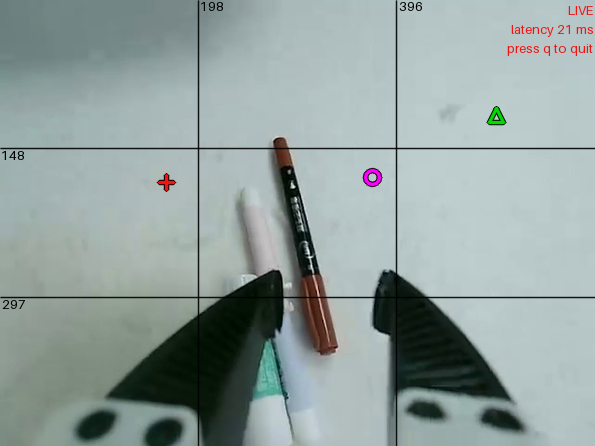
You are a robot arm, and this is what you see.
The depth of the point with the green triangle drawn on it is 38.0cm.
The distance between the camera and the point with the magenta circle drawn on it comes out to 33.6cm.
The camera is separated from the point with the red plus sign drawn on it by 31.9cm.
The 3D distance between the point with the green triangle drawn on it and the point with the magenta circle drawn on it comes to 14.1cm.
